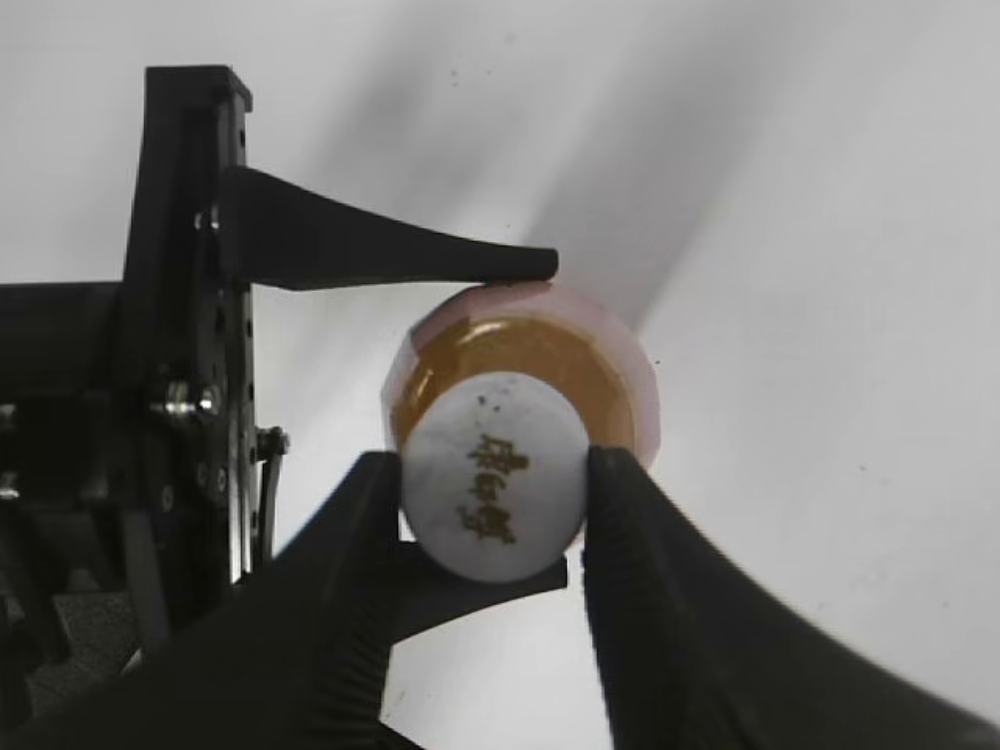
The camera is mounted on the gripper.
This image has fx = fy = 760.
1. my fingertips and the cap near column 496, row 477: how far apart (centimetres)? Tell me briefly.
It measures 0.9 centimeters.
